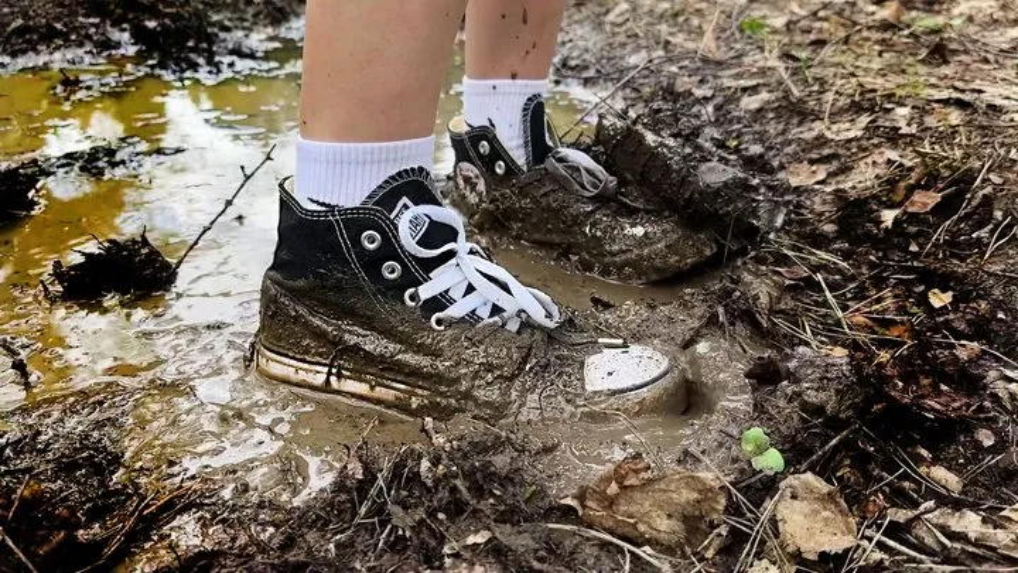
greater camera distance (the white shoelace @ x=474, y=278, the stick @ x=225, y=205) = The stick.
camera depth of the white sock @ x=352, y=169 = 27.2 inches.
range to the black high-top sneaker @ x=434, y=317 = 28.4 inches.
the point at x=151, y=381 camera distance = 29.5 inches.
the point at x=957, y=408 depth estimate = 26.8 inches.
